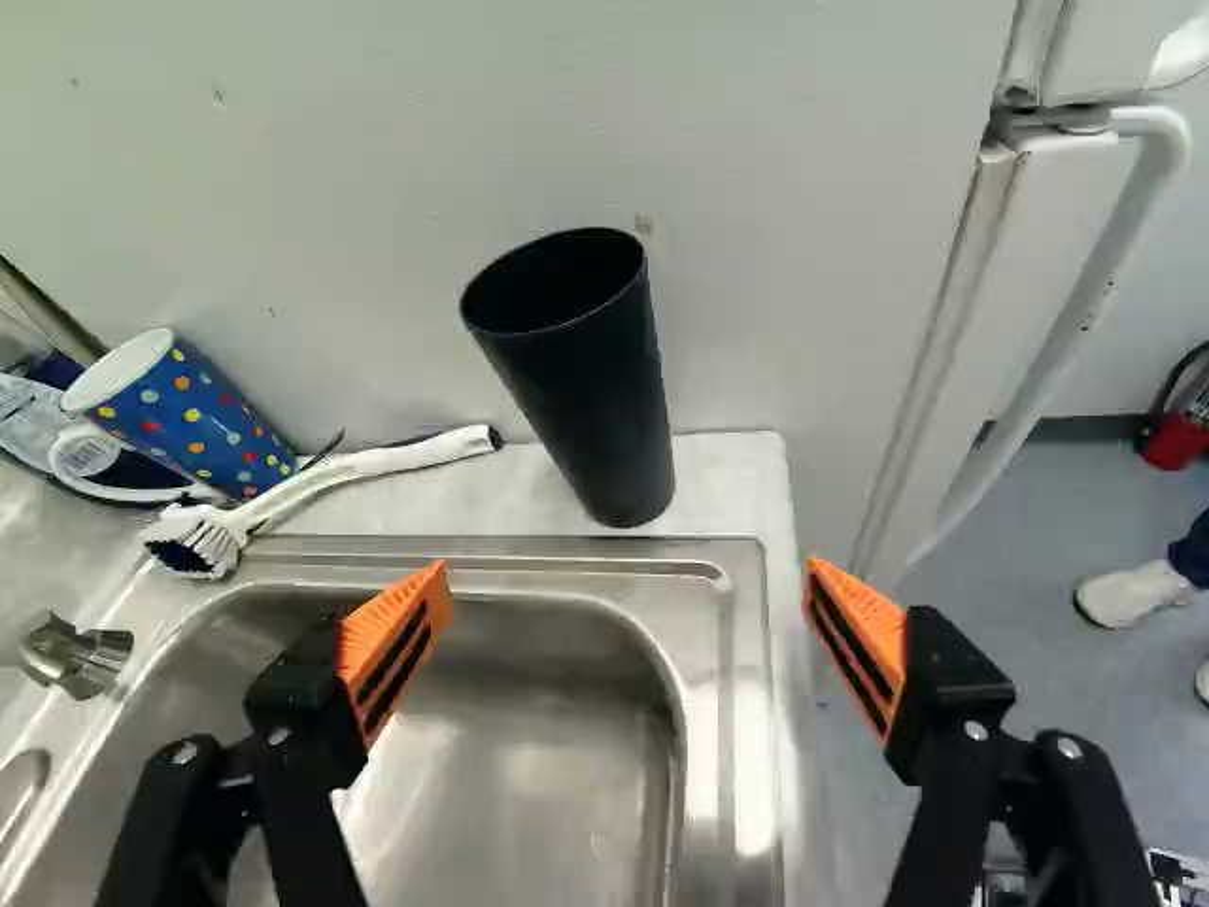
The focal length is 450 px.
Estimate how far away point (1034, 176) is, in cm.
19.6
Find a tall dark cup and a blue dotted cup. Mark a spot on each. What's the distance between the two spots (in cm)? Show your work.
Tall dark cup: at (586, 410), depth ≈ 21.9 cm
Blue dotted cup: at (153, 395), depth ≈ 31.4 cm
Gap across the image ≈ 32.0 cm
Depth gap = 31.4 - 21.9 = 9.5 cm
Total distance = √(gap across the image² + depth gap²) = √(32.0² + 9.5²) = 33.4 cm
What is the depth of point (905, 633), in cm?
12.4
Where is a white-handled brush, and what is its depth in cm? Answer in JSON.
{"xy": [199, 539], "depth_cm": 33.6}
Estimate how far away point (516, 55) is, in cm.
18.9
